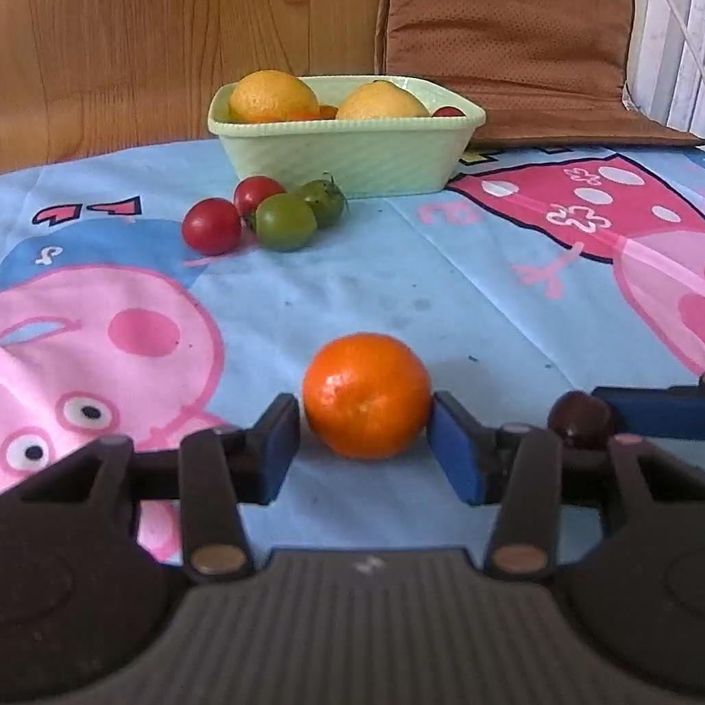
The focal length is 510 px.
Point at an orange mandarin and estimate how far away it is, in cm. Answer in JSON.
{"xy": [367, 397], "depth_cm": 13.8}
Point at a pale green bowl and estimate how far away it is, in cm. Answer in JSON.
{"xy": [350, 129], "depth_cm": 27.1}
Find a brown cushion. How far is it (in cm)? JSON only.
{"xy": [508, 37], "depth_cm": 51.6}
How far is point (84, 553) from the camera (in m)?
0.05
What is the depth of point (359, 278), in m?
0.24
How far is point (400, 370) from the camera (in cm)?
14.4
